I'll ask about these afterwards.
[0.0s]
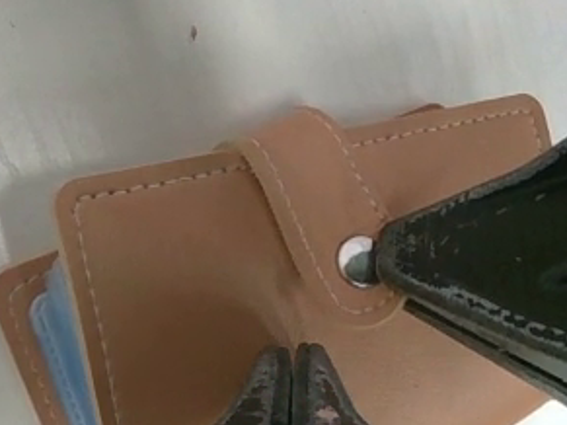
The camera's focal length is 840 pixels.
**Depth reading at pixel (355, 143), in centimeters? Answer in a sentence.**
The distance from the camera to pixel (355, 143) is 15.9 cm.

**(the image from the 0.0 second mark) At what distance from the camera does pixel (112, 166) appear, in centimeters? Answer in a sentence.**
From where the picture was taken, pixel (112, 166) is about 15.4 cm away.

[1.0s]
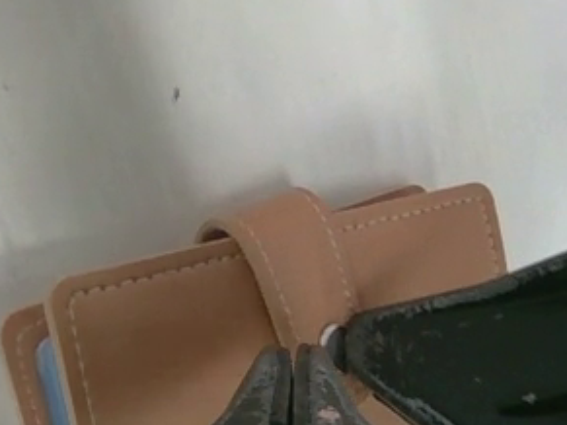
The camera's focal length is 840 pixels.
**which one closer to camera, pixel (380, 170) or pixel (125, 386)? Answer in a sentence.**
In this photo, of pixel (380, 170) and pixel (125, 386), the one closer to the camera is pixel (125, 386).

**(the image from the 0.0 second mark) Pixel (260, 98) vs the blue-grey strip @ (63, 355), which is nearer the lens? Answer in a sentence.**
Looking at pixel (260, 98) and the blue-grey strip @ (63, 355), what sits nearer the lens is the blue-grey strip @ (63, 355).

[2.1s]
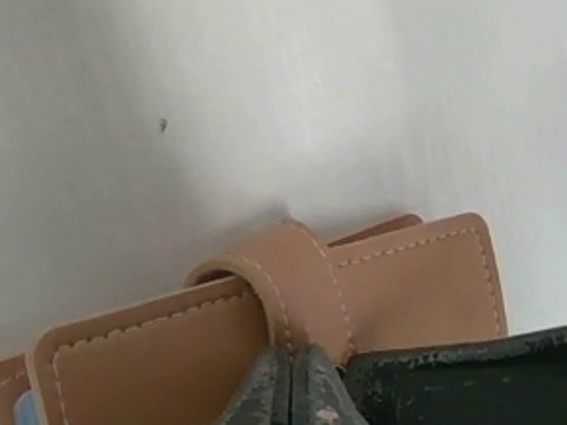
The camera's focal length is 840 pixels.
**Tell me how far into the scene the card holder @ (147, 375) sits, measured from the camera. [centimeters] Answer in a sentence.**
The distance from the camera to the card holder @ (147, 375) is 13.4 cm.

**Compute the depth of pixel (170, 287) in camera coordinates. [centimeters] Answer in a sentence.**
Pixel (170, 287) lies at roughly 15.8 cm from the camera.

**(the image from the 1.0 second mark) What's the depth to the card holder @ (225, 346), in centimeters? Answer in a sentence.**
Relative to the camera, the card holder @ (225, 346) sits at a depth of 15.0 cm.

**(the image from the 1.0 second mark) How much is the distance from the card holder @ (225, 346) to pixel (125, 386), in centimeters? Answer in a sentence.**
Measured point to point, the card holder @ (225, 346) and pixel (125, 386) are 1.9 cm apart.

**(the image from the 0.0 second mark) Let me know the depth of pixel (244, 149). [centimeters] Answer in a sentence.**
Relative to the camera, pixel (244, 149) sits at a depth of 14.7 cm.

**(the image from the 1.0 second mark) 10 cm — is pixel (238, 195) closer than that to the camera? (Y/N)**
N

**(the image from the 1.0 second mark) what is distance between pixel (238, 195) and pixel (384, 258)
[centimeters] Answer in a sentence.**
The distance of pixel (238, 195) from pixel (384, 258) is about 3.3 cm.

